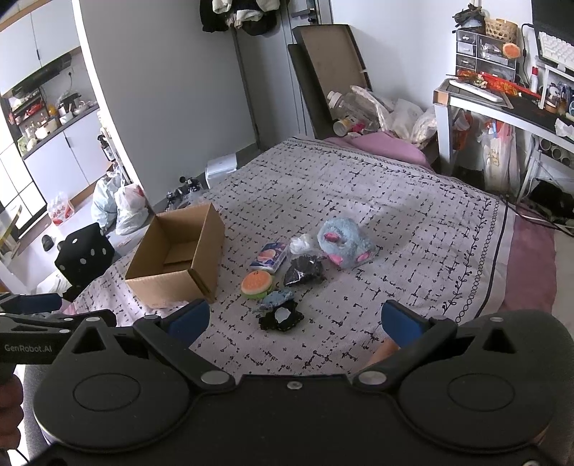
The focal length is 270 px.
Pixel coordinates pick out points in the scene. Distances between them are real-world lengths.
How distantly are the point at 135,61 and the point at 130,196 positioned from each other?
0.791 m

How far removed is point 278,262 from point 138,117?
4.280ft

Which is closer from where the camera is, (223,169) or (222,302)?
(222,302)

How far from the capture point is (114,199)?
143.1 cm

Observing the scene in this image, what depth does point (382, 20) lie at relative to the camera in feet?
2.618

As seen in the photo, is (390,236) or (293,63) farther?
(293,63)

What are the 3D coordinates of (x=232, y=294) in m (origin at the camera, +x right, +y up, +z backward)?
(-0.113, -0.105, -0.471)

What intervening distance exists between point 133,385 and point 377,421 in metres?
0.054

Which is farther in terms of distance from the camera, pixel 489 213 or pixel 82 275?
pixel 82 275

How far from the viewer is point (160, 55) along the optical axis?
3.581 feet

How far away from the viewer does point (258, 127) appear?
1818 mm

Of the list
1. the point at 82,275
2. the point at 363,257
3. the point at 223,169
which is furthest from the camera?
the point at 223,169

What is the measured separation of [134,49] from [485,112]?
1561mm

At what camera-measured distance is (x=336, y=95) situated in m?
0.875

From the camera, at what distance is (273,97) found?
152.6 centimetres

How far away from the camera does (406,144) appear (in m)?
0.746

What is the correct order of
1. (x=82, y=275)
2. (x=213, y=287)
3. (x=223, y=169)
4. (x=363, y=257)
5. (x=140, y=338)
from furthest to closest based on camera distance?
(x=223, y=169) → (x=82, y=275) → (x=213, y=287) → (x=363, y=257) → (x=140, y=338)

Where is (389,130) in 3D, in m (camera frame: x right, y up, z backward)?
(0.317, 0.354, -0.810)

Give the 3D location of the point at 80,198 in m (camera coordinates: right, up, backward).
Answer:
(-2.054, 0.361, -1.939)

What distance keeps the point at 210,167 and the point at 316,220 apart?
1.215m

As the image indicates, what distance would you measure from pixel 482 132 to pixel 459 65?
0.264m

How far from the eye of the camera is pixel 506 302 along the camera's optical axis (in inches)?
13.26

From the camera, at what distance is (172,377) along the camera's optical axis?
0.052m
